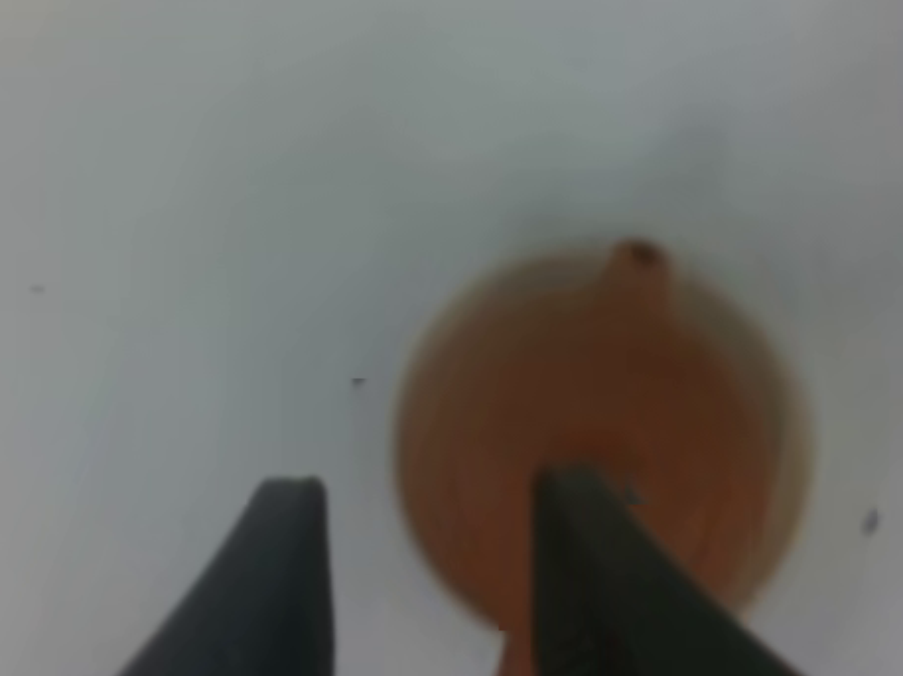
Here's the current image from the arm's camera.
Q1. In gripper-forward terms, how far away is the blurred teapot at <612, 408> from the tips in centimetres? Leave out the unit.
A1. 15.7

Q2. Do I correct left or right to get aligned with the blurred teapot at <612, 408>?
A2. right

